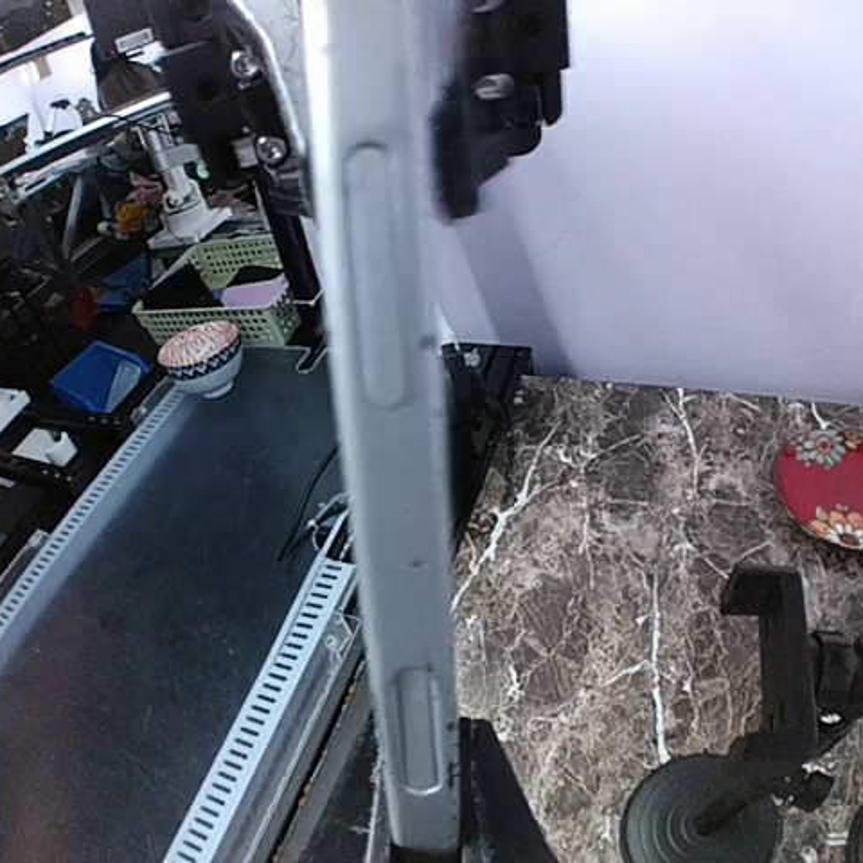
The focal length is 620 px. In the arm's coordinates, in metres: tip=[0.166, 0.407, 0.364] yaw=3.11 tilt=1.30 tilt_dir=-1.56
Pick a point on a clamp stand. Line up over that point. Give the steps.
Clamp stand: pixel (664, 822)
Going straight down, the gripper lands at: (427, 746)
Error right in the image ≈ 0.106 m
Error up in the image ≈ 0.044 m (measured in the arm's xy plane; from this camera angle, the point appears below the landing spot)
Image right, in the arm's axes = (cos(yaw), sin(yaw)) = (cos(3.11), sin(3.11)) = (-1.000, 0.032)
Image up, in the arm's axes = (-sin(yaw), cos(yaw)) = (-0.032, -1.000)
Move = error right × image right + error up × image up = 0.106 × (-1.000, 0.032) + 0.044 × (-0.032, -1.000) = (-0.107, -0.041) m
Goal = tip + move = (0.166, 0.407) + (-0.107, -0.041) = (0.059, 0.366) m
Length of the move = √((-0.107)² + (-0.041)²) = 0.115 m
Already lined up (within 0.02 m)? 0.115 ≥ 0.02, so no
